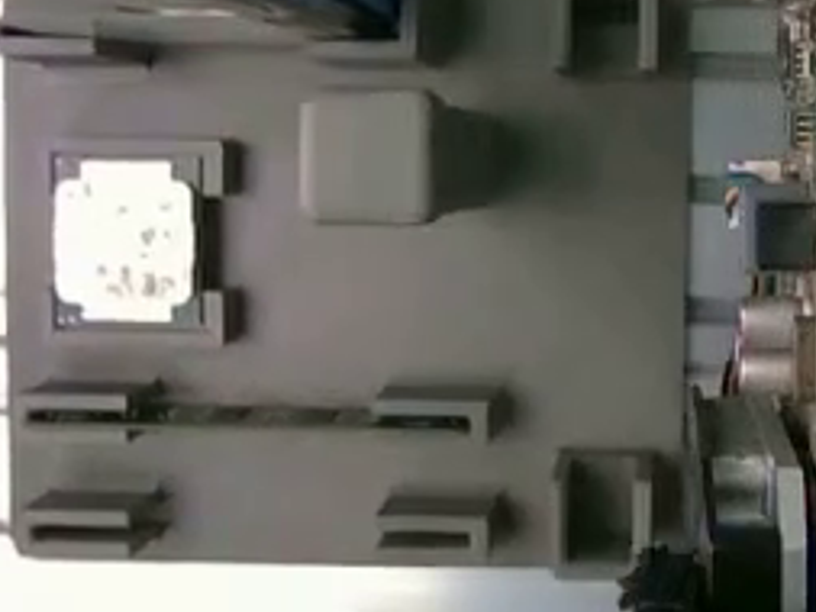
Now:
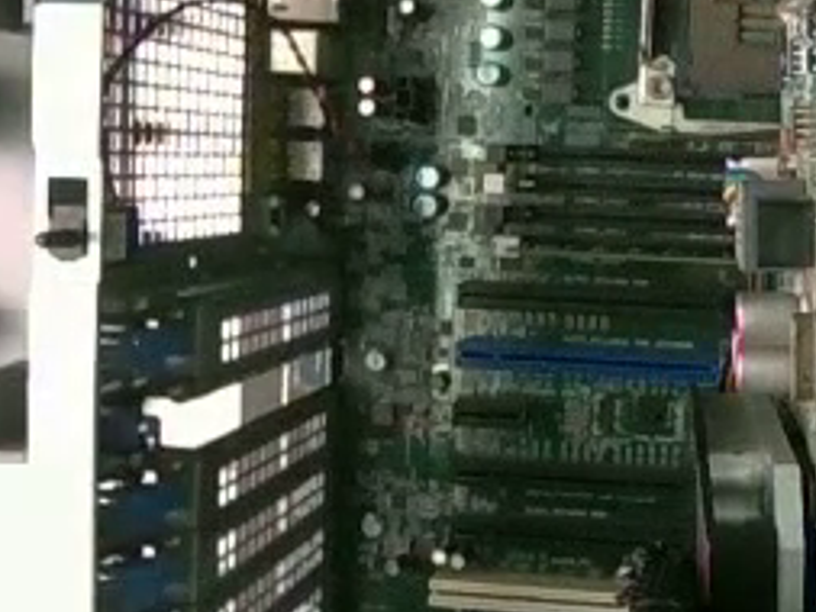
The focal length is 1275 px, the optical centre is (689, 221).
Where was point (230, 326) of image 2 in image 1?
out of view
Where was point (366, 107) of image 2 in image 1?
out of view
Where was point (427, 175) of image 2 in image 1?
out of view
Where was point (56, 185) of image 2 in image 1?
out of view
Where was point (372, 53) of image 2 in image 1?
out of view
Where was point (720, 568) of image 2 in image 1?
on the gripper
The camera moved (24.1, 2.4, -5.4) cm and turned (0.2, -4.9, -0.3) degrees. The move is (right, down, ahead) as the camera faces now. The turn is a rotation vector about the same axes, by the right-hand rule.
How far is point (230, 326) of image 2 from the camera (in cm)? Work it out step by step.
Match in image 1: out of view, so can't triangulate
Depth by eye ≈ 35.4 cm
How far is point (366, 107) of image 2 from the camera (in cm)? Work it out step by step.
Match in image 1: out of view, so can't triangulate
Depth by eye ≈ 42.8 cm
